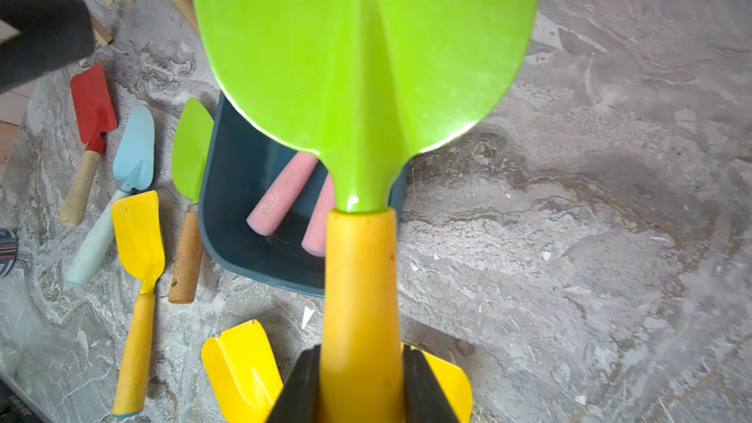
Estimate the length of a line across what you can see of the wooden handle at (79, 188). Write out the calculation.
Physical size ≈ 8.9 cm
Edge pixels: (67, 225), (92, 151)
Size in the image = √((92 − 67)² + (225 − 151)²) = 78 px
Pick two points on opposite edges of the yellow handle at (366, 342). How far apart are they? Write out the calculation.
Physical size ≈ 1.8 cm
Edge pixels: (322, 342), (400, 342)
Size in the image = 400 − 322 = 78 px
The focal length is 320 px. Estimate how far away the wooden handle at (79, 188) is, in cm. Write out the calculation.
Distance = focal length × physical size / size in the image = 320 × 8.9 / 78 = 36.5 cm
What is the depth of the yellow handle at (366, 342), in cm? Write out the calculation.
Distance = focal length × physical size / size in the image = 320 × 1.8 / 78 = 7.4 cm
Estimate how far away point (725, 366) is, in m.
0.192
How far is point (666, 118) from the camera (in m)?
0.219
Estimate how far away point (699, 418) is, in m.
0.192
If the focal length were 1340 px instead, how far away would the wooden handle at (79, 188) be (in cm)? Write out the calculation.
Distance = focal length × physical size / size in the image = 1340 × 8.9 / 78 = 152.9 cm
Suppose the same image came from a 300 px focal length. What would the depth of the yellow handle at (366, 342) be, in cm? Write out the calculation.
Distance = focal length × physical size / size in the image = 300 × 1.8 / 78 = 6.9 cm
